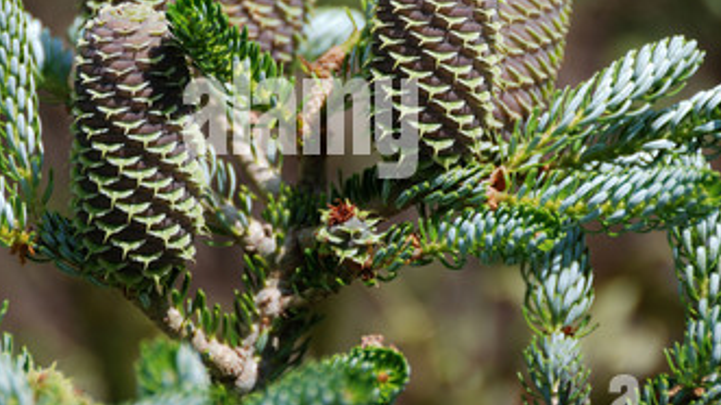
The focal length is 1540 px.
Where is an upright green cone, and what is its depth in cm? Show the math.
Pixel: (133, 149)
Edge pixels: (123, 5), (142, 279)
Size in the image = √((142 − 123)² + (279 − 5)²) = 275 px
Actual size ≈ 5.8 cm
Distance from the camera = focal length × actual size / size in the image = 1540 × 5.8 / 275 = 32.5 cm
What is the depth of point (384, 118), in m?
0.334
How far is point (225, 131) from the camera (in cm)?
36.7
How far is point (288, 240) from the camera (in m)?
0.349
